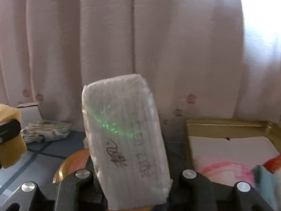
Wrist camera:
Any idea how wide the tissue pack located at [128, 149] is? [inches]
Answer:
about 1.0 inches
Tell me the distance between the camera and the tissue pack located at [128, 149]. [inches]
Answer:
about 2.4 inches
